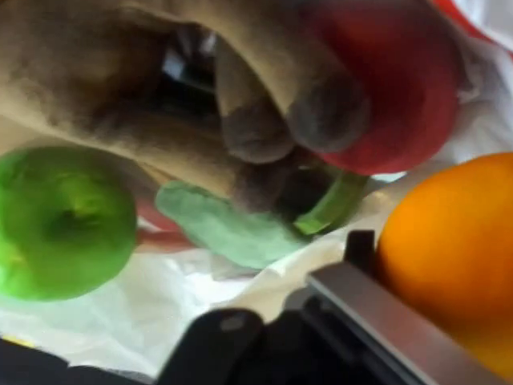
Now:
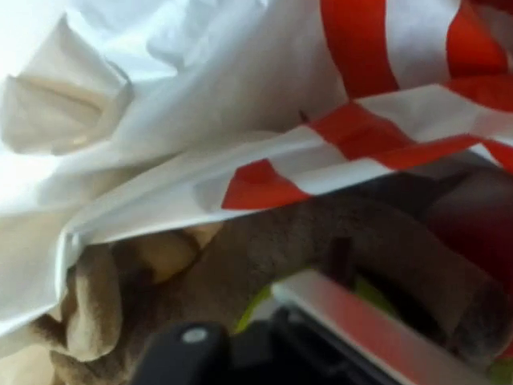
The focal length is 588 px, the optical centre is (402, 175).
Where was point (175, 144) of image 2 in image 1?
out of view
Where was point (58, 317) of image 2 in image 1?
out of view
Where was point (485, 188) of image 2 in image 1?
out of view
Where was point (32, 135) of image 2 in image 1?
out of view
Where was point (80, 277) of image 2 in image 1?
out of view
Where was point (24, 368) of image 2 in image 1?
out of view
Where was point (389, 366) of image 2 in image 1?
on the gripper
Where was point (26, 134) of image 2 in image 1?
out of view
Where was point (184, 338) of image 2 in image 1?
on the gripper
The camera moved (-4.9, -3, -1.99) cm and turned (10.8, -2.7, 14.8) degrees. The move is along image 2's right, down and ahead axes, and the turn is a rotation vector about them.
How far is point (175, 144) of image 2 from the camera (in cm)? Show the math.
Same point in image 1: out of view, so can't triangulate
Estimated depth ≈ 20.4 cm
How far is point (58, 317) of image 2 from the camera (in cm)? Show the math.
Same point in image 1: out of view, so can't triangulate
Estimated depth ≈ 22.9 cm
